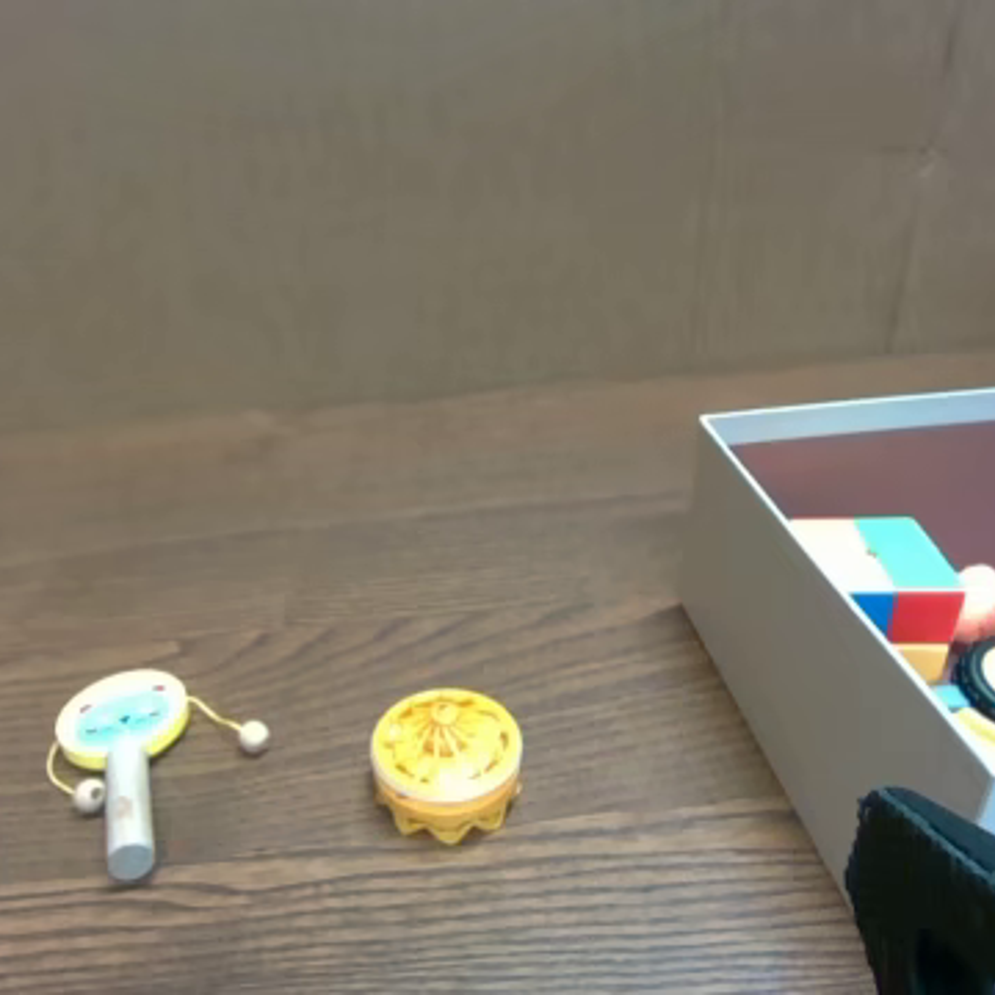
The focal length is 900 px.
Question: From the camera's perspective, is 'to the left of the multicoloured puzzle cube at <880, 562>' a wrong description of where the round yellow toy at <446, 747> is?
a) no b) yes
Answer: a) no

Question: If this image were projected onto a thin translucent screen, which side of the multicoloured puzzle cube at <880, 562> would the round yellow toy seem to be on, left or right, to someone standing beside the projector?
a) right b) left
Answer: b) left

